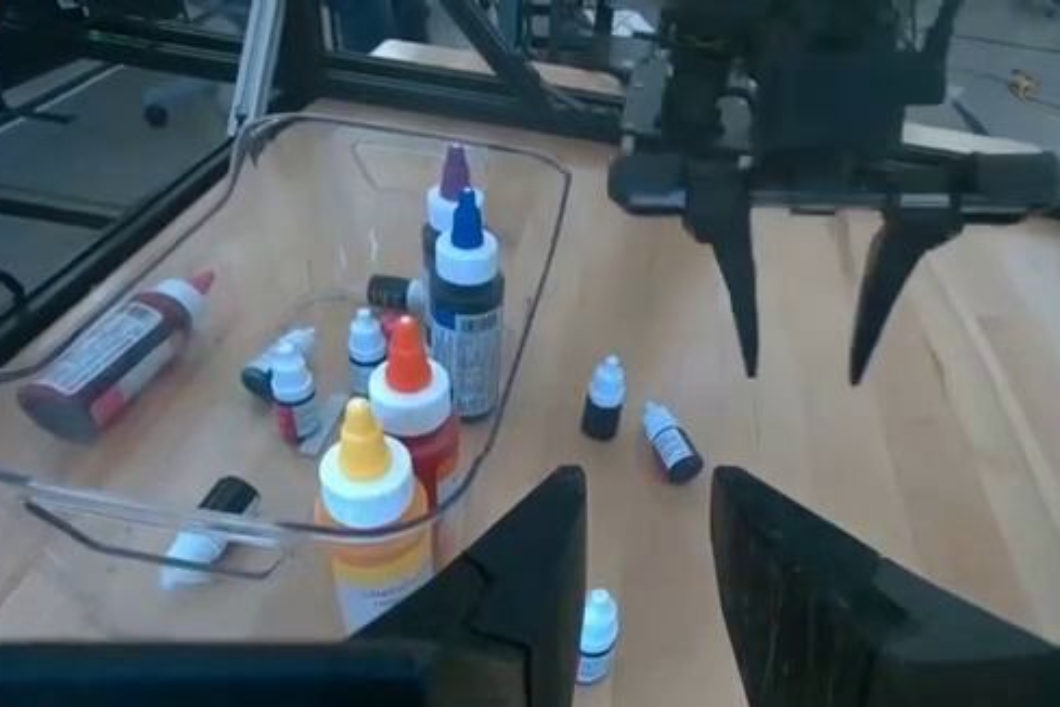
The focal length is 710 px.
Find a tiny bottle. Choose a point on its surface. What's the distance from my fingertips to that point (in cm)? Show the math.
Where the fingertips would meet: pixel (660, 509), depth ~ 10.9 cm
Tiny bottle: pixel (291, 382), depth ~ 31.6 cm
Ahead = object depth - fingertip depth = 31.6 - 10.9 = 20.7 cm
Right of the fingertips ~ -14.6 cm
Down from the fingertips ~ -2.1 cm
Distance = sqrt(ahead**2 + right**2 + down**2) = sqrt(20.7**2 + (-14.6)**2 + (-2.1)**2) = 25.4 cm
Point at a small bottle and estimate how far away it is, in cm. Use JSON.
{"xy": [681, 463], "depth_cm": 33.8}
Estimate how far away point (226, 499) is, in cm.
28.6
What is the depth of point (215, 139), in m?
0.56
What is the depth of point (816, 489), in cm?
35.6
